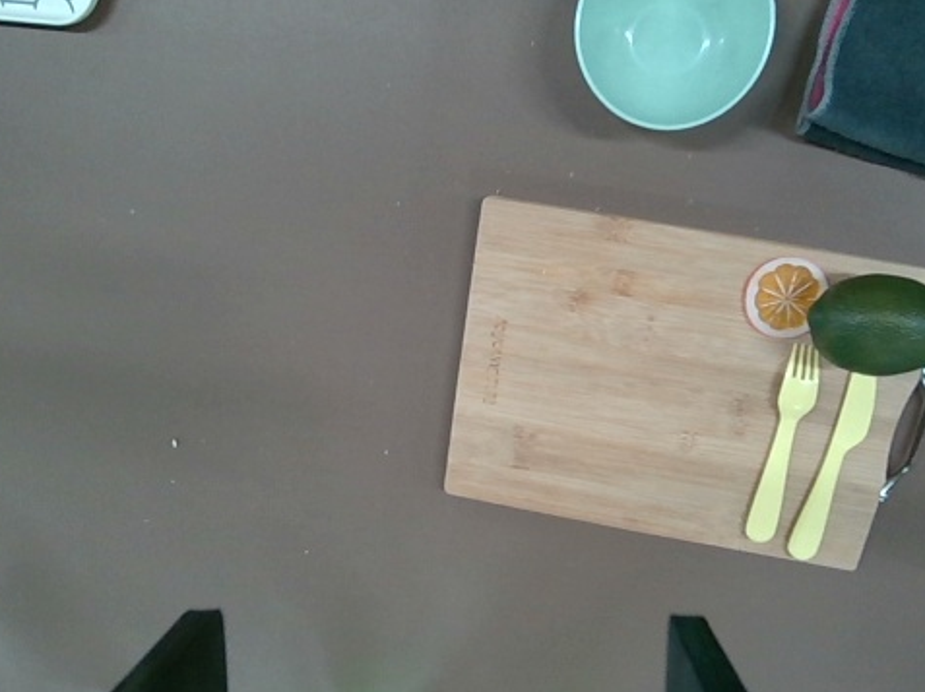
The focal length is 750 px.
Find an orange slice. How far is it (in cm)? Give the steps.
Position in the image: (780, 293)
Opposite edges: (764, 334), (799, 258)
Span in pixels = sqrt((799 - 764)^2 + (334 - 258)^2) = 84 px
Real span: about 5.7 cm
Distance from the camera = focal length * real span / span in pixels = 750 * 5.7 / 84 = 50.9 cm
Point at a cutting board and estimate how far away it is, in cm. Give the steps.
Position in the image: (617, 390)
Opposite edges: (664, 535), (717, 233)
Span in pixels = sqrt((717 - 664)^2 + (535 - 233)^2) = 307 px
Real span: about 23.7 cm
Distance from the camera = focal length * real span / span in pixels = 750 * 23.7 / 307 = 57.9 cm
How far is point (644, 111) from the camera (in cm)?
48.5
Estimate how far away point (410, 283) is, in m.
0.578
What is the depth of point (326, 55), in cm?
53.9
